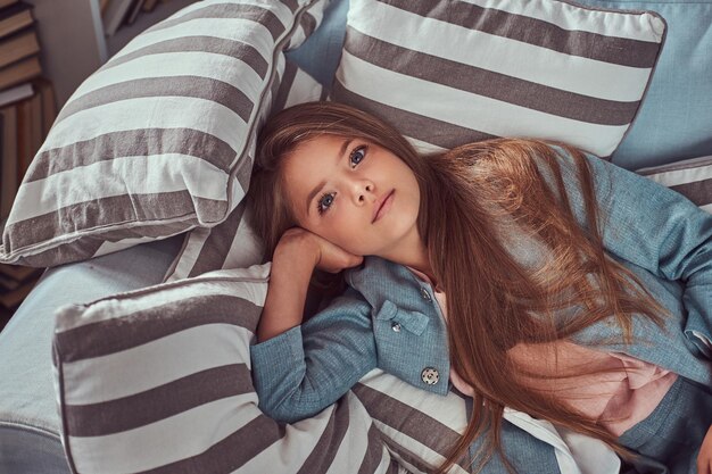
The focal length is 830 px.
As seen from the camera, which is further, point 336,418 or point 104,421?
point 336,418

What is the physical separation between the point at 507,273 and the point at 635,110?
326mm

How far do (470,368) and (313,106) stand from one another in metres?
0.45

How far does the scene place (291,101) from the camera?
137cm

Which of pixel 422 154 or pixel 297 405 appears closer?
pixel 297 405

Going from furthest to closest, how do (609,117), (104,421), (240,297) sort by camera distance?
(609,117)
(240,297)
(104,421)

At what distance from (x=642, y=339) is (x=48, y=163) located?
0.87 m

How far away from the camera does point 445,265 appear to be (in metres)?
1.23

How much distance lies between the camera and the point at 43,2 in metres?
1.67

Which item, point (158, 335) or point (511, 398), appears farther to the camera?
point (511, 398)

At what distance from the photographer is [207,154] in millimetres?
1085

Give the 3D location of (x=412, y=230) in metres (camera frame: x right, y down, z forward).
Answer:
(0.08, -0.01, 1.25)

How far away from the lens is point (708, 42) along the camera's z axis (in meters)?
1.29

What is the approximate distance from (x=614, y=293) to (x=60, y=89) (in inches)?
49.7

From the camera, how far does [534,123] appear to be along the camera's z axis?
1.27 m

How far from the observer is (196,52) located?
1.19 meters

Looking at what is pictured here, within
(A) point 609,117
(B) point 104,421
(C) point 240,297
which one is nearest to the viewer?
(B) point 104,421

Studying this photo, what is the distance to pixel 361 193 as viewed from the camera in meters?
1.17

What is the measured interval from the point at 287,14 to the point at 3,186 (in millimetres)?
789

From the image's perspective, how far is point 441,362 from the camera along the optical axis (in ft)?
3.83

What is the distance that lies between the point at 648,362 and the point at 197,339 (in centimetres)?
63

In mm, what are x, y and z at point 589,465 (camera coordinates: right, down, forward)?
(317, 310, 1124)

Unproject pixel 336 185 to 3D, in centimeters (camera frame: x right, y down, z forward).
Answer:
(-3, -7, 119)
